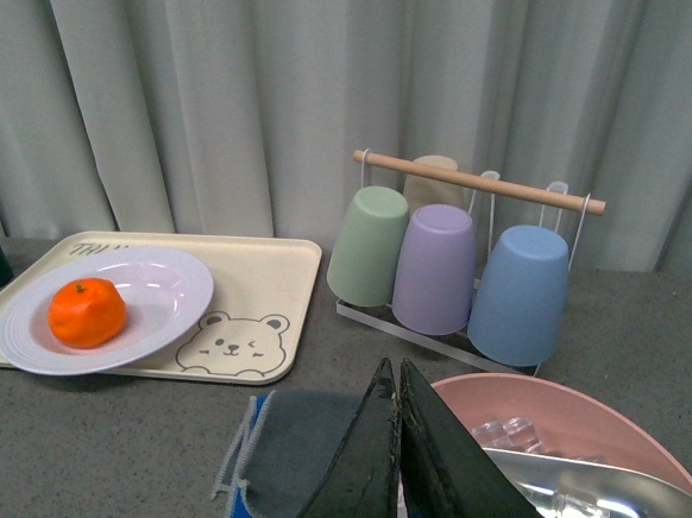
farther target (the spot at pixel 165,150, the spot at pixel 447,193) ... The spot at pixel 165,150
lens-to-spot at pixel 442,418 distance ... 3.1 inches
depth to the spot at pixel 423,338 ... 19.7 inches
more distant: the spot at pixel 197,361 or the spot at pixel 278,178 ... The spot at pixel 278,178
camera depth of the spot at pixel 209,278 ... 21.9 inches
straight-line distance the spot at pixel 447,193 to the spot at pixel 423,338 ... 6.2 inches
